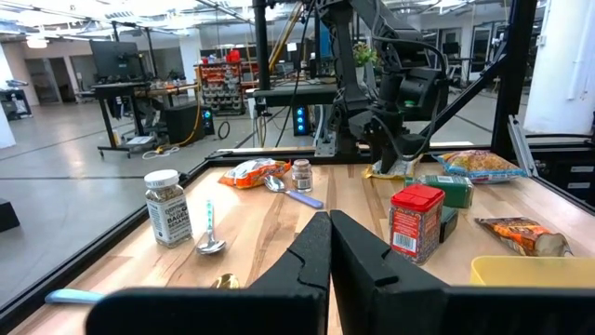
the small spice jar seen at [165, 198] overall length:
11.5 centimetres
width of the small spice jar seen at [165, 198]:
5.4 centimetres
